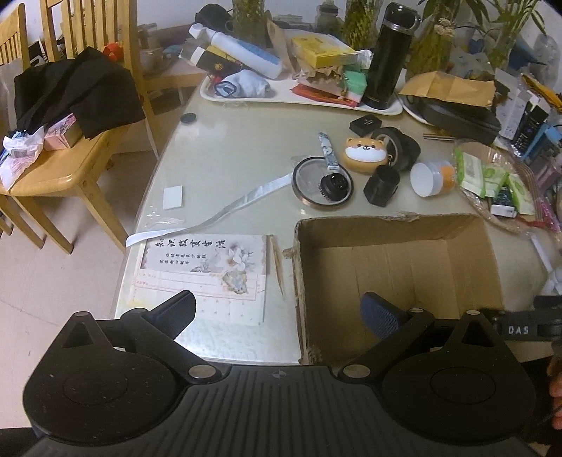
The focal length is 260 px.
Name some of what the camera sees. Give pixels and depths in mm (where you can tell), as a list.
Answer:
- white tray (301, 98): 473 mm
- tall black flask (388, 56): 379 mm
- open corrugated cardboard box (393, 266): 300 mm
- squat black cylinder (380, 185): 322 mm
- black tape roll (400, 142): 334 mm
- round glass-topped lid (321, 183)

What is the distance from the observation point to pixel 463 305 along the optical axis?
0.870 feet

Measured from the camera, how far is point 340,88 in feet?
1.47

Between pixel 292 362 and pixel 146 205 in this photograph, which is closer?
pixel 292 362

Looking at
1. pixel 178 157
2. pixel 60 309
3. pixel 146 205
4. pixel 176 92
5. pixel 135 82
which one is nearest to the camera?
pixel 146 205

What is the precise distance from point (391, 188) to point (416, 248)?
0.282 feet

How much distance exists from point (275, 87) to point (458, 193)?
418mm

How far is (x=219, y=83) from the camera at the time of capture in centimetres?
43.4

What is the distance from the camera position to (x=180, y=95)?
30.88 inches

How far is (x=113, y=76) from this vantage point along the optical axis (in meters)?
0.46

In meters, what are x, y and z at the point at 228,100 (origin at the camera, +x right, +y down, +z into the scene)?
(-0.094, -0.250, 0.436)

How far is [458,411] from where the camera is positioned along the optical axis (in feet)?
0.12

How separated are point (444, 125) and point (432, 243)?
29.1 cm

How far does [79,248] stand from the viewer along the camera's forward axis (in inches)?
29.57

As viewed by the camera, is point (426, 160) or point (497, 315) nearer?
point (497, 315)

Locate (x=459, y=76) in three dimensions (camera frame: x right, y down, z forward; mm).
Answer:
(503, -441, 496)

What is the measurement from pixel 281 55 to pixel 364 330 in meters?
0.55

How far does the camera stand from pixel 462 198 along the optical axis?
1.234 feet
